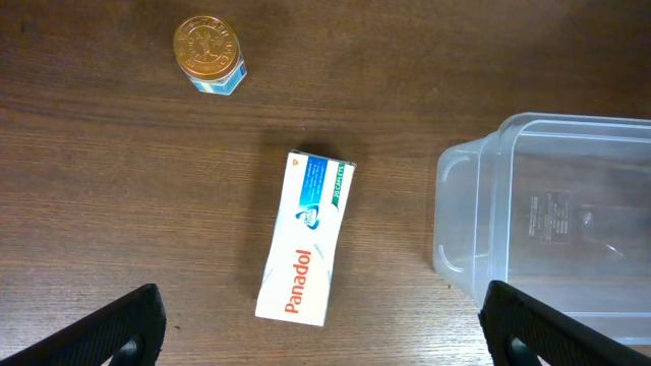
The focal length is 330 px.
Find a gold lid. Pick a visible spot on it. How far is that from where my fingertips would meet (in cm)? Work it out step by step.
Where the fingertips would meet: at (323, 300), depth ~ 9.5 cm
Gold lid: at (209, 53), depth ~ 20.7 cm
Ahead = object depth - fingertip depth = 20.7 - 9.5 = 11.2 cm
Right of the fingertips ~ -7.3 cm
Down from the fingertips ~ -11.6 cm
Straight-line distance = sqrt(ahead**2 + right**2 + down**2) = sqrt(11.2**2 + (-7.3)**2 + (-11.6)**2) = 17.7 cm
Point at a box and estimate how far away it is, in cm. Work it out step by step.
Position in the image: (308, 237)
Edge pixels: (289, 321), (321, 157)
Span in the image = sqrt((321 - 289)**2 + (321 - 157)**2) = 167 px
Physical span ~ 11.9 cm
Distance = focal length * physical span / span in the image = 330 * 11.9 / 167 = 23.5 cm
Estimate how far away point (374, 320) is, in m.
0.27
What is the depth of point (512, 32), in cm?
29.3
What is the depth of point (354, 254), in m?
0.27
